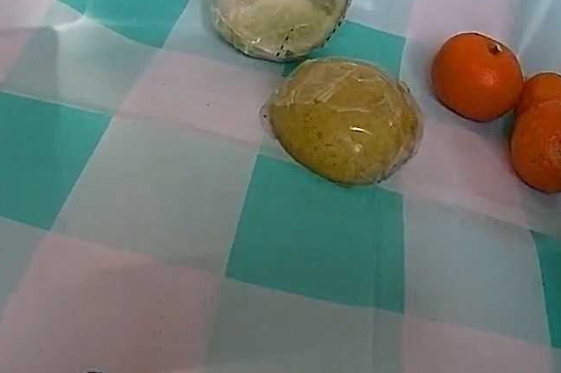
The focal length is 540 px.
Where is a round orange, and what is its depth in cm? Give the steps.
Pixel: (475, 72)
Opposite edges: (434, 56), (518, 97)
Size in the image = sqrt((518 - 434)^2 + (97 - 56)^2) = 93 px
True size: about 4.5 cm
Distance = focal length * true size / size in the image = 540 * 4.5 / 93 = 26.1 cm
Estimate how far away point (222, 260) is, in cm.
16.2
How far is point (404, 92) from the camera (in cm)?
21.1
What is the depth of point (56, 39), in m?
0.200
